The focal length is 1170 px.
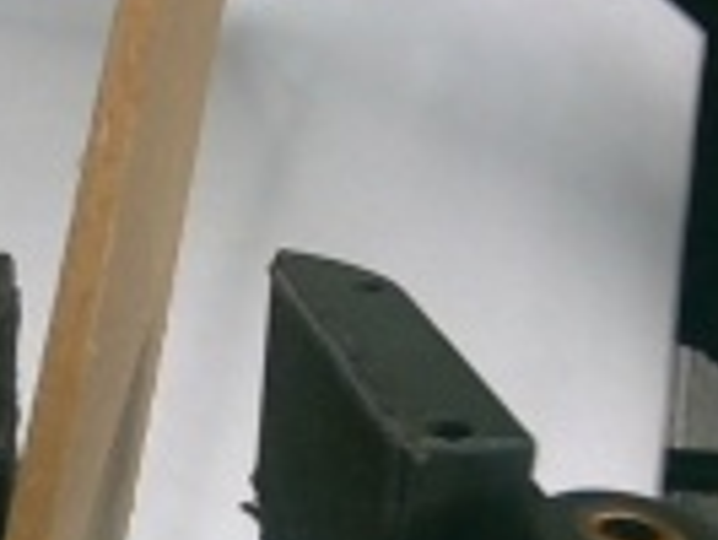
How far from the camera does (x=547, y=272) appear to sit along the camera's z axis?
1.085 ft

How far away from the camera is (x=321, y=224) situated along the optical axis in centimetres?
28.0

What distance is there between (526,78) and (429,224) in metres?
0.10

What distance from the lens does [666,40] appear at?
1.599ft

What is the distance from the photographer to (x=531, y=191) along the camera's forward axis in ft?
1.16

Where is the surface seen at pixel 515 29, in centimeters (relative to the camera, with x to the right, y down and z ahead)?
(4.6, -7.6, 40.9)

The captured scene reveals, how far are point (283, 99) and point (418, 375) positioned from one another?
0.716ft

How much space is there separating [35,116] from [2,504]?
0.571ft

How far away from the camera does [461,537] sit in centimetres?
8.1

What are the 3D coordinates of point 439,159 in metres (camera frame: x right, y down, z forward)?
(0.019, -0.029, 0.331)

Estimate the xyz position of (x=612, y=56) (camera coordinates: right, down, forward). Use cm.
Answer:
(8.3, -7.2, 44.6)

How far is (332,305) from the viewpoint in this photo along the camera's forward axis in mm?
100

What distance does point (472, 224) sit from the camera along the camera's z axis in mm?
322

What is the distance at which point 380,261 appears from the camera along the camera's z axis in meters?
0.29

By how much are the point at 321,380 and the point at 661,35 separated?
1.378ft

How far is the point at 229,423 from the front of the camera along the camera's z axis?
0.730 ft
